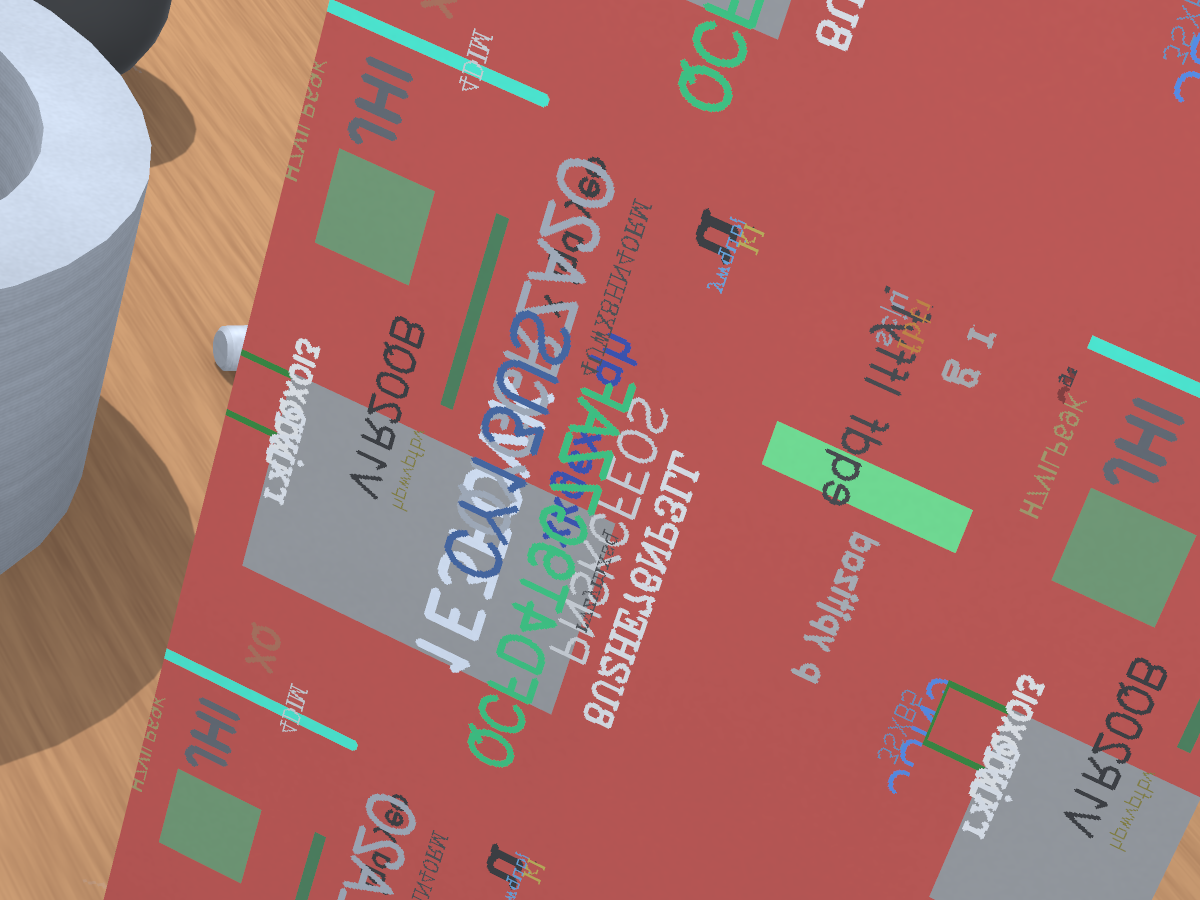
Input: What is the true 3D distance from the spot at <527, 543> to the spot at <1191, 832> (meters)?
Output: 0.186 meters
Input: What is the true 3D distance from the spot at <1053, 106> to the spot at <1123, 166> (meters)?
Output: 0.007 meters
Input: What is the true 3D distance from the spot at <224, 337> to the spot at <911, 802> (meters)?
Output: 0.211 meters
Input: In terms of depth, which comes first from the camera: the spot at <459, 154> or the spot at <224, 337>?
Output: the spot at <459, 154>
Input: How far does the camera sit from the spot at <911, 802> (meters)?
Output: 0.286 meters
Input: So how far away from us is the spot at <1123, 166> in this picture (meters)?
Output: 0.253 meters
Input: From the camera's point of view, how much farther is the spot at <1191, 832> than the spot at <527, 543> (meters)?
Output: 0.158 meters
